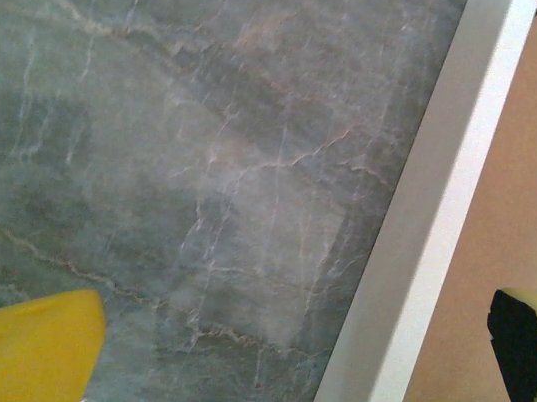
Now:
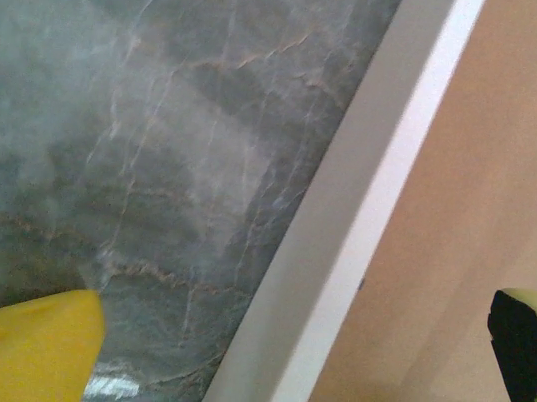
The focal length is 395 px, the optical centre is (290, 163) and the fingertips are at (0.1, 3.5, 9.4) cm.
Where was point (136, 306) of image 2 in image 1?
[217, 363]
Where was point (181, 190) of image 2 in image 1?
[250, 266]
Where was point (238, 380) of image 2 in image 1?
out of view
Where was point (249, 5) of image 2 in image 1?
[298, 116]
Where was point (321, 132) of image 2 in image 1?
[367, 208]
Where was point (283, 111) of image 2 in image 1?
[332, 194]
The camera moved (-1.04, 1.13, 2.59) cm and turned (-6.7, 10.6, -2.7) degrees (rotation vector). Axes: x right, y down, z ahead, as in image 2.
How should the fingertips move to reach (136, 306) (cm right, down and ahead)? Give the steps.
Same point in image 1: (217, 363)
Lens distortion: small
With the camera's turn undone = (217, 363) rotated by (6.7, -10.6, 2.7) degrees = (135, 312)
Parallax in y = 312 - 306 = 6 px, too small to triangulate
Estimated depth ≈ 10.7 cm
Right of the camera = (x - centre x) × depth / focal length = (136 - 290) × 10.7 / 395 = -4.2 cm
Down from the camera = (y - centre y) × depth / focal length = (306 - 163) × 10.7 / 395 = 3.9 cm
Offset = (right, down, depth) - fingertips = (-4.2, 3.9, 10.7) - (0.1, 3.5, 9.4) = (-4.3, 0.4, 1.3) cm
Would closing now pinch that exact spot? maybe
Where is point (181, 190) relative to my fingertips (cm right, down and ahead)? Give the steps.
Same point in image 1: (250, 266)
Lens distortion: small
With the camera's turn undone = (250, 266) rotated by (6.7, -10.6, 2.7) degrees = (172, 217)
Parallax in y = 217 - 190 = 27 px
Pixels from centre = 217 - 163 = 54 px
Depth = (focal length × move down - pixels from centre × move ahead) / parallax = (395 × 1.13 - 54 × 2.59) / 27 = (446.35 - 139.86) / 27 = 306.49 / 27 = 11.4 cm
Right of the camera = (x - centre x) × depth / focal length = (181 - 290) × 11.4 / 395 = -3.1 cm
Down from the camera = (y - centre y) × depth / focal length = (190 - 163) × 11.4 / 395 = 0.8 cm
Offset = (right, down, depth) - fingertips = (-3.1, 0.8, 11.4) - (0.1, 3.5, 9.4) = (-3.2, -2.7, 2.0) cm
Would closing now pinch that exact spot? no
